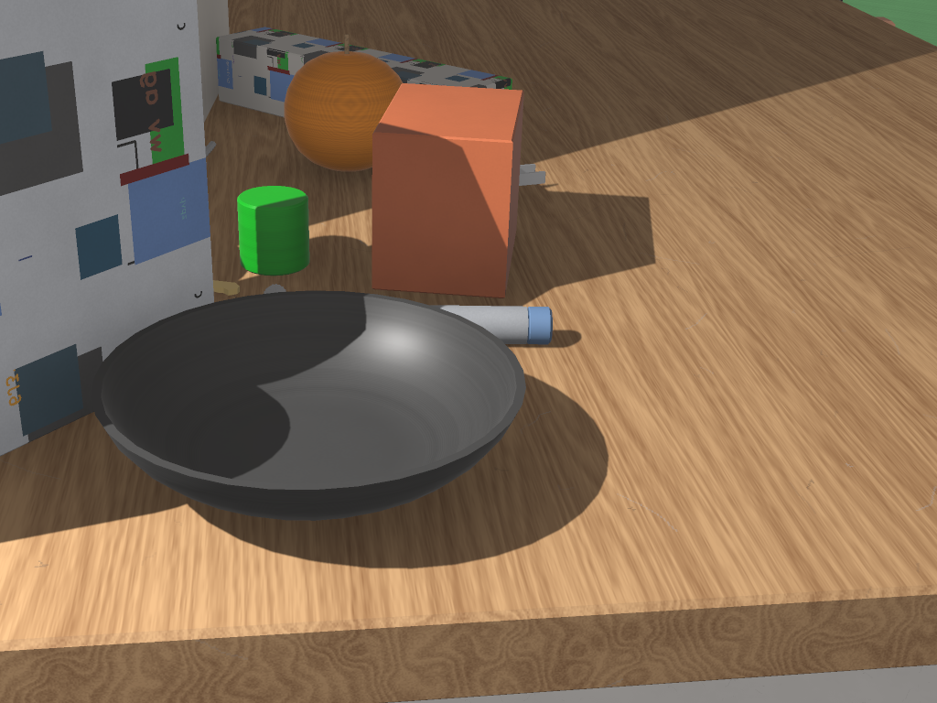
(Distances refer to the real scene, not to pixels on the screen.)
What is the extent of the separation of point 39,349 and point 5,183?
0.058 meters

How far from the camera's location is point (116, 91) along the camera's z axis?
0.406 m

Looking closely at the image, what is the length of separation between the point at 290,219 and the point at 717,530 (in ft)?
0.810

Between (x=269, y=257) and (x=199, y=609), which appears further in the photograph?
(x=269, y=257)

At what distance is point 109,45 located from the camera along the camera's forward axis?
15.68 inches

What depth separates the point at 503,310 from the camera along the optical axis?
49.2 cm

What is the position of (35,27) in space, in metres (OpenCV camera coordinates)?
(-0.129, -0.096, 0.374)

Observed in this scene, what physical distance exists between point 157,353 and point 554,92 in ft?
1.621

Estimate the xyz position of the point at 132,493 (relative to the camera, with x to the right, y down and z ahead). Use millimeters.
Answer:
(-105, 44, 392)

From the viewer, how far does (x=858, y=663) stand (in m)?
0.371

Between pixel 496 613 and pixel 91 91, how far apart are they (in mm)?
206

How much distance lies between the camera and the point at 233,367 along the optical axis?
0.444m

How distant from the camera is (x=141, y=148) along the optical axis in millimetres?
421

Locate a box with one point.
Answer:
(446, 189)

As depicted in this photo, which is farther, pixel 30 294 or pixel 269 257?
pixel 269 257

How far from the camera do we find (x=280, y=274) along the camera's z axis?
1.811 feet

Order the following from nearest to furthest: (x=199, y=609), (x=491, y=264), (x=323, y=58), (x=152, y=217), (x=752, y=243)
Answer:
(x=199, y=609) → (x=152, y=217) → (x=491, y=264) → (x=752, y=243) → (x=323, y=58)

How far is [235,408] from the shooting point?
43.4 cm
